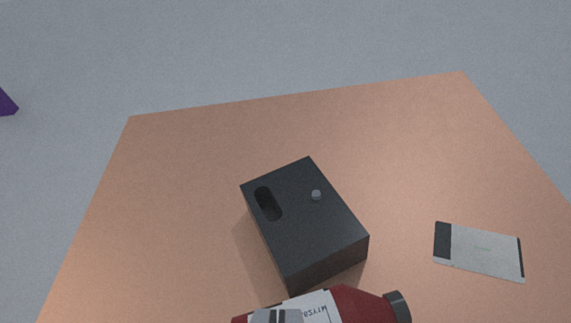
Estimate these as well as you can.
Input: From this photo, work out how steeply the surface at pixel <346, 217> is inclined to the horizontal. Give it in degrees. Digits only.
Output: 0
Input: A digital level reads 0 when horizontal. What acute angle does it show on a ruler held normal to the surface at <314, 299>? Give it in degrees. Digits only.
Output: 53
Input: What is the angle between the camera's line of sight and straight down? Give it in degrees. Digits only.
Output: 44
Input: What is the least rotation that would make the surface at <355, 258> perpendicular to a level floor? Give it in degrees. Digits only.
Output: 0
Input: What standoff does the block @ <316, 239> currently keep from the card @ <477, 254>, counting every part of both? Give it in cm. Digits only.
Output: 7
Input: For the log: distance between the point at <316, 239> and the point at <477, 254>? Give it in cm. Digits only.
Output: 18
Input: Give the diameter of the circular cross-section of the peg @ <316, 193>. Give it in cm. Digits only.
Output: 1
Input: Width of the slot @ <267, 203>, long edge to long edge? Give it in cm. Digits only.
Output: 2
